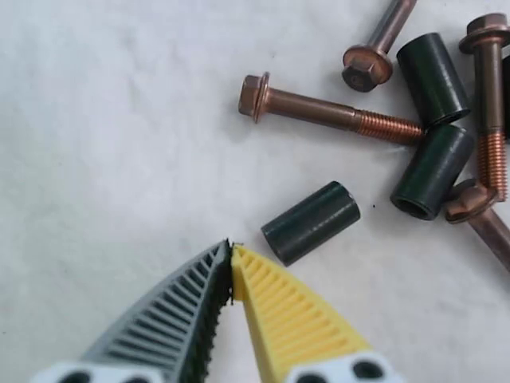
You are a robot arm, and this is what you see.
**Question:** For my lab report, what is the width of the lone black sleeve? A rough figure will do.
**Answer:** ~2 centimeters

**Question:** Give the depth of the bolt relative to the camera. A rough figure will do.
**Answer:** ~15 centimeters

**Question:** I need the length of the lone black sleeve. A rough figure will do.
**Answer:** ~4 centimeters

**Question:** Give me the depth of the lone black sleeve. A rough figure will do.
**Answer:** ~14 centimeters

